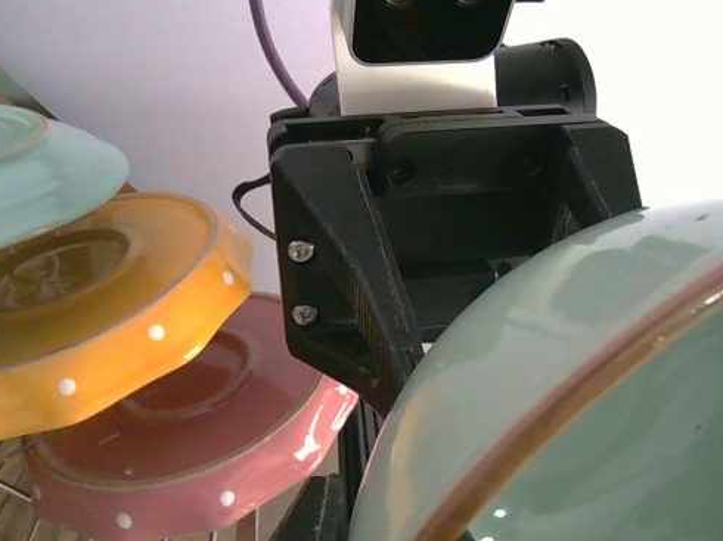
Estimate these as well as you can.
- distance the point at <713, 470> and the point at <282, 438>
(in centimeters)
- It's about 19.5 cm.
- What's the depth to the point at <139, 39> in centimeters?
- 63.3 cm from the camera.
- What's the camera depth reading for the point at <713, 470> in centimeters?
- Approximately 12.3 cm.
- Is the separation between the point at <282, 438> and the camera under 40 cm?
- yes
